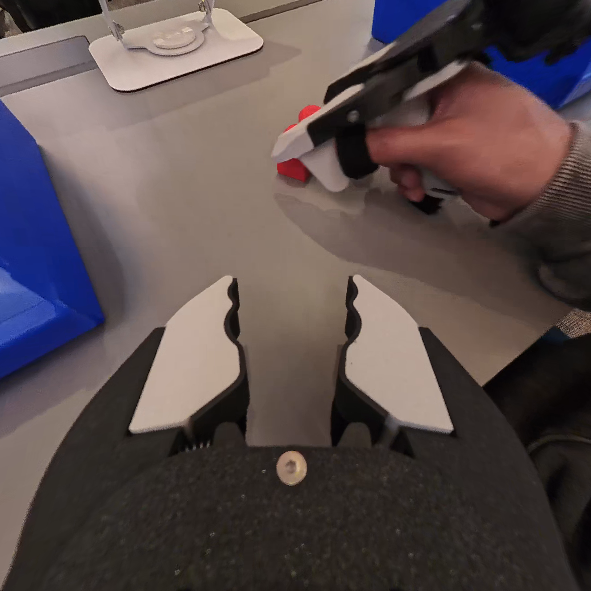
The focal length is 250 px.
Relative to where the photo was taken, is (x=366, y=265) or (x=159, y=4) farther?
(x=159, y=4)

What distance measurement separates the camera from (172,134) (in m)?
0.28

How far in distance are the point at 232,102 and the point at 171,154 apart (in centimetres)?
11.2

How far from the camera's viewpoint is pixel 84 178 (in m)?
0.26

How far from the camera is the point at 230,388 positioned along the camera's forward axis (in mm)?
68

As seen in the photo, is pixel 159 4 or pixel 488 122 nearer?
pixel 488 122

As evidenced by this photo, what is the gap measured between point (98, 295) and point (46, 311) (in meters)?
0.07

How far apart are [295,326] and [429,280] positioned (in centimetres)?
11.5

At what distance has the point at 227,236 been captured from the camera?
0.730 ft

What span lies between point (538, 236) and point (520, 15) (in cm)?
12.3

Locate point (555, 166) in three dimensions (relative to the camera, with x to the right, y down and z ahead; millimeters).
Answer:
(149, -74, 142)

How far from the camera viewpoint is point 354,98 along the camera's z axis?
0.15 m

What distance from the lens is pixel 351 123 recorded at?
0.510 ft

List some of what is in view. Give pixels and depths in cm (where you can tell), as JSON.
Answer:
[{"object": "clear stand", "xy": [175, 47]}, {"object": "blue bin", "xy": [38, 243], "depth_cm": 15.4}, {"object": "grey table", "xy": [191, 191], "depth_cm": 24.7}]

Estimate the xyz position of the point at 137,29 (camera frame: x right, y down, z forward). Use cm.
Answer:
(-24.7, -41.6, 38.7)

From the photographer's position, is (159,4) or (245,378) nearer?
(245,378)

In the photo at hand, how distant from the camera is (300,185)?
247 millimetres

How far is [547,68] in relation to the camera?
0.24 meters
